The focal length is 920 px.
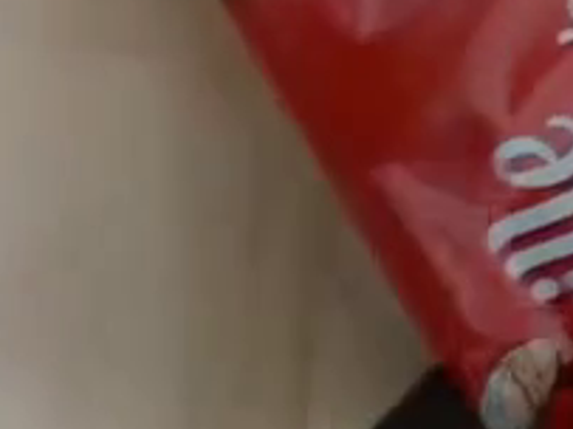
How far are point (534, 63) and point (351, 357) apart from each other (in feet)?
0.129

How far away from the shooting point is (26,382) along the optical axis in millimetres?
103

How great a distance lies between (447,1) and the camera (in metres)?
0.092

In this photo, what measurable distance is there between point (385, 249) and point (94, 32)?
1.41 inches

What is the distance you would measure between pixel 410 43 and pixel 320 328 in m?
0.034

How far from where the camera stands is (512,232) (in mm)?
97

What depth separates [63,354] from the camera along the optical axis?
0.336ft

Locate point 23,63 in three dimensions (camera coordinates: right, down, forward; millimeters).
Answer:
(-24, -14, 92)

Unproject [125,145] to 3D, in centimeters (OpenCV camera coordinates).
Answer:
(-1.5, -0.7, 9.6)

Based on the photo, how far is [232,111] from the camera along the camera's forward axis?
9.7 cm

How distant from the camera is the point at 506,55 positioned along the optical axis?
0.093 m

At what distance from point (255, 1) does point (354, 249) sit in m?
0.029

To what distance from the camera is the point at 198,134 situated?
97 mm

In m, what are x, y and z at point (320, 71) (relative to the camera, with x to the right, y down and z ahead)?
(0.004, -0.014, 0.094)

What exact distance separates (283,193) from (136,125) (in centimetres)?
1.7

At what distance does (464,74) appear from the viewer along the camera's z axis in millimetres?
93

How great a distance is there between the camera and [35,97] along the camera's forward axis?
0.093 meters
